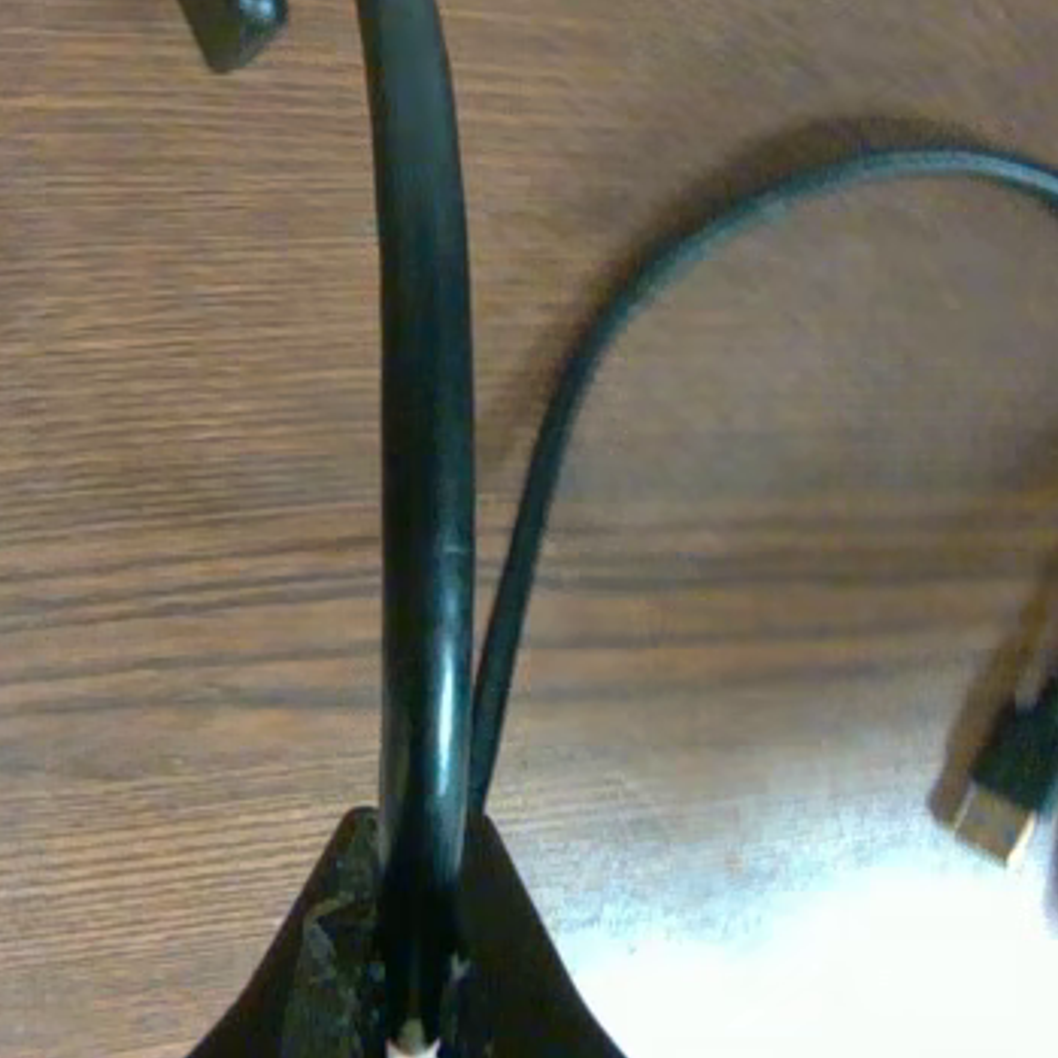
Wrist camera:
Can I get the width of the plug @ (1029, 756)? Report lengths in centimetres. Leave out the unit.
1.9
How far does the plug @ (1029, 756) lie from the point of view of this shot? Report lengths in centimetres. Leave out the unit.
21.1
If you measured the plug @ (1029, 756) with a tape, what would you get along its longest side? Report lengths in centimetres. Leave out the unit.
3.4
